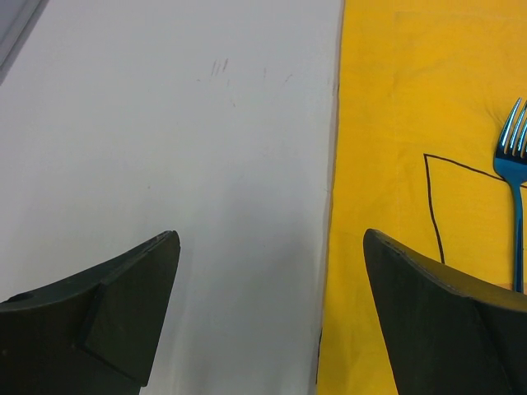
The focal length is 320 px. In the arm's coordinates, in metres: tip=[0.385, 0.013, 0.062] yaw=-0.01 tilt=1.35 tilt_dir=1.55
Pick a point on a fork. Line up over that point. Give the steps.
Fork: at (509, 155)
Where the gripper would land: (268, 266)
Gap right in the image ~ 0.166 m
Gap up in the image ~ 0.077 m
Image right, in the arm's axes = (cos(yaw), sin(yaw)) = (cos(-0.01), sin(-0.01)) = (1.000, -0.010)
Image up, in the arm's axes = (-sin(yaw), cos(yaw)) = (0.010, 1.000)
Move = gap right * image right + gap up * image up = 0.166 * (1.000, -0.010) + 0.077 * (0.010, 1.000) = (0.167, 0.075) m
Target = tip + move = (0.385, 0.013) + (0.167, 0.075) = (0.552, 0.088) m
Distance to move = sqrt(0.167**2 + 0.075**2) = 0.183 m
Already lined up (within 0.02 m)? 0.183 >= 0.02, so no
